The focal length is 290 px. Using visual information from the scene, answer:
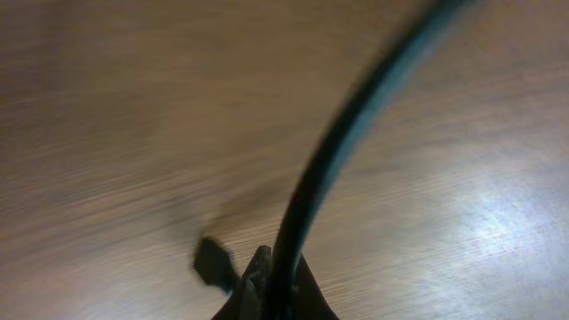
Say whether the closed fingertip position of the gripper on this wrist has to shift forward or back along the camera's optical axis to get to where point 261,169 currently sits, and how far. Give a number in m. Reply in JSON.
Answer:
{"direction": "forward", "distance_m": 0.086}

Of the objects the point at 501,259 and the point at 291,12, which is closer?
the point at 291,12

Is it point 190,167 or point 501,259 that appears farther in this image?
point 501,259

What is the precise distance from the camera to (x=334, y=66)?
18.0 cm

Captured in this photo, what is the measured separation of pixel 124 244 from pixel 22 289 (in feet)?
0.22

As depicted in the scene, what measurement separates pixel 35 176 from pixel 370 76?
0.21 metres

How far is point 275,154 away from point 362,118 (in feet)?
0.20

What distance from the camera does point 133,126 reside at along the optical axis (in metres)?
0.17

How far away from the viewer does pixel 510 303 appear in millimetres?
201

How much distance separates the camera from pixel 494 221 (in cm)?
19.6

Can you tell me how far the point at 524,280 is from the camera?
0.20 m

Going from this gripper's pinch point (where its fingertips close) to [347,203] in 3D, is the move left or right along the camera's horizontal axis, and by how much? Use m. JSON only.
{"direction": "right", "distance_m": 0.041}

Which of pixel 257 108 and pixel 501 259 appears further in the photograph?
pixel 501 259

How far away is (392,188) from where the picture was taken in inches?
7.42

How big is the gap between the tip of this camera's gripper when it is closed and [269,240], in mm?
92

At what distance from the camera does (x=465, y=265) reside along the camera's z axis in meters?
0.20

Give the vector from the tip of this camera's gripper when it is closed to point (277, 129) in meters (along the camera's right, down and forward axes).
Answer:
(-0.004, -0.053, 0.085)

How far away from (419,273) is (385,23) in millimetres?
165

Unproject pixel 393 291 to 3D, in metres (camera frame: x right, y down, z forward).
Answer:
(0.073, 0.088, 0.194)

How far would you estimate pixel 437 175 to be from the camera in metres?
0.19

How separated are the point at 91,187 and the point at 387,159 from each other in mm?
185

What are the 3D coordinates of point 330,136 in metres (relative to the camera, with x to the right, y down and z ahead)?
(0.028, -0.015, 0.183)

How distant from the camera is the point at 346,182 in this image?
18.6 cm

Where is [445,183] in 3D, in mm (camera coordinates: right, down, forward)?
(107, 15, 191)
